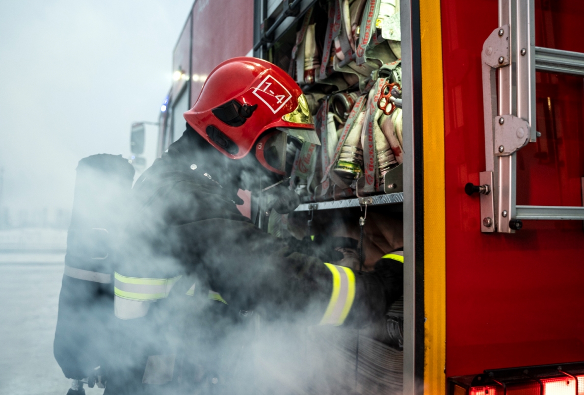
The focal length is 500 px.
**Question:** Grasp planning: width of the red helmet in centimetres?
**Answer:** Approximately 26 cm

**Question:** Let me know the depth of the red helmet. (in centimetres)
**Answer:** Approximately 127 cm

